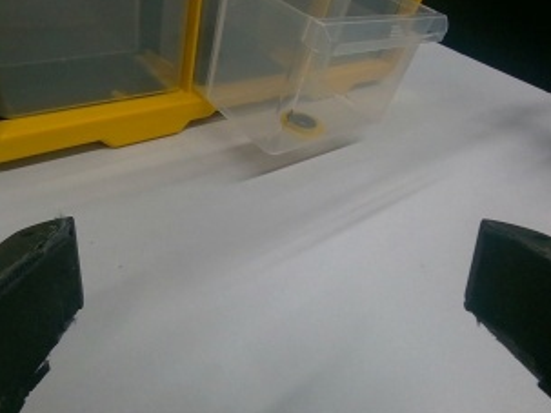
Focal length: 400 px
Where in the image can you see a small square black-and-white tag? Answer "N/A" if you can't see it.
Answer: N/A
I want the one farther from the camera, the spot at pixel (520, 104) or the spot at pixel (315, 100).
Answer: The spot at pixel (520, 104)
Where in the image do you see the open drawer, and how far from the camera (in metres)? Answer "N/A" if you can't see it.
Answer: (308, 70), 0.207 metres
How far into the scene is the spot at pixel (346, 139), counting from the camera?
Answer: 0.324 metres
